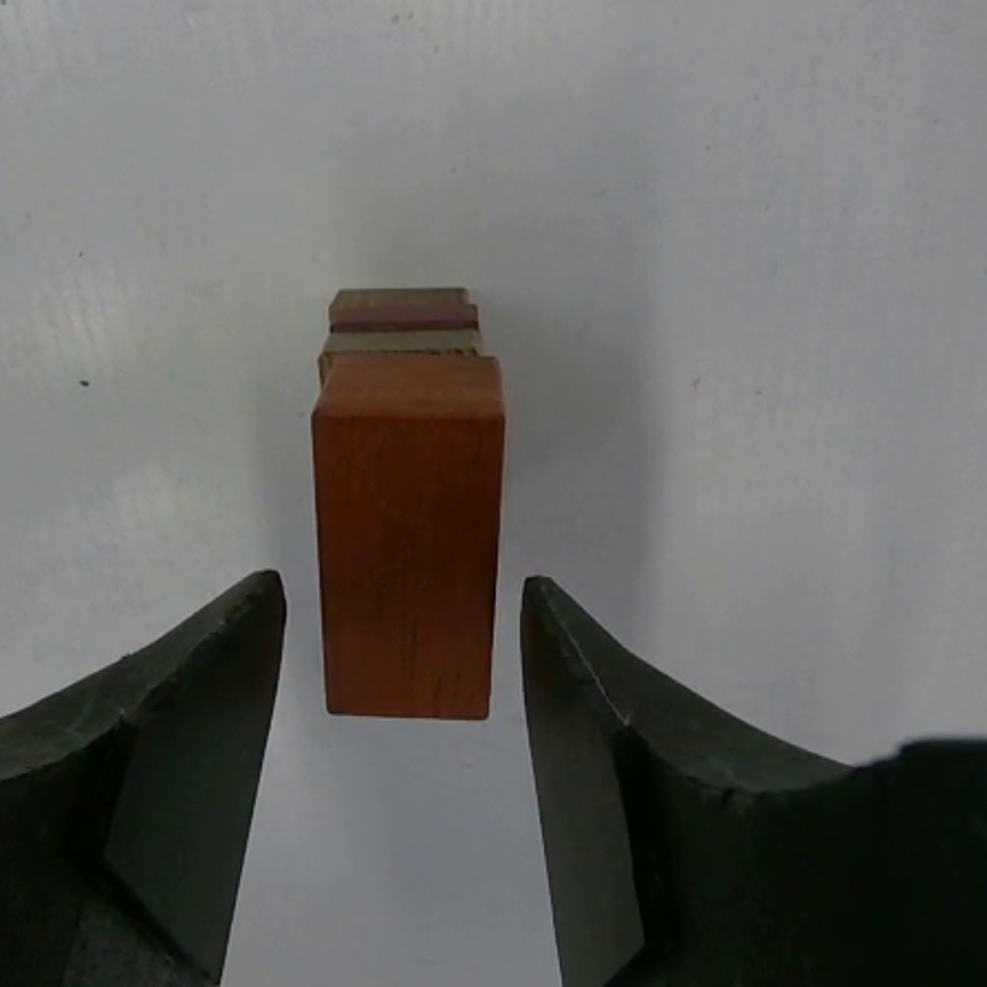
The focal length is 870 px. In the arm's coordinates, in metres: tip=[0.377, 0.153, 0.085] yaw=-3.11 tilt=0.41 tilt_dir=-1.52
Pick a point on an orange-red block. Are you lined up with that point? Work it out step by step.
Orange-red block: at (408, 468)
Going straight down, the gripper lands at: (397, 593)
Error right in the image ≈ 0.002 m
Error up in the image ≈ 0.024 m
Image right, in the arm's axes = (cos(yaw), sin(yaw)) = (cos(-3.11), sin(-3.11)) = (-1.000, -0.032)
Image up, in the arm's axes = (-sin(yaw), cos(yaw)) = (0.032, -1.000)
Move = error right · image right + error up · image up = 0.002 · (-1.000, -0.032) + 0.024 · (0.032, -1.000) = (-0.001, -0.024) m
New position = tip + move = (0.377, 0.153) + (-0.001, -0.024) = (0.376, 0.129) m
Distance to move = √((-0.001)² + (-0.024)²) = 0.024 m
Lined up (within 0.02 m)? 0.024 ≥ 0.02, so no
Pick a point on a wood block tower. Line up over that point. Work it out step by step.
Wood block tower: at (408, 521)
Going straight down, the gripper lands at: (397, 593)
Error right in the image ≈ 0.001 m
Error up in the image ≈ 0.015 m
Image right, in the arm's axes = (cos(yaw), sin(yaw)) = (cos(-3.11), sin(-3.11)) = (-1.000, -0.032)
Image up, in the arm's axes = (-sin(yaw), cos(yaw)) = (0.032, -1.000)
Move = error right · image right + error up · image up = 0.001 · (-1.000, -0.032) + 0.015 · (0.032, -1.000) = (-0.001, -0.015) m
New position = tip + move = (0.377, 0.153) + (-0.001, -0.015) = (0.376, 0.138) m
Distance to move = √((-0.001)² + (-0.015)²) = 0.015 m
Lined up before the move (within 0.02 m)? 0.015 < 0.02, so yes
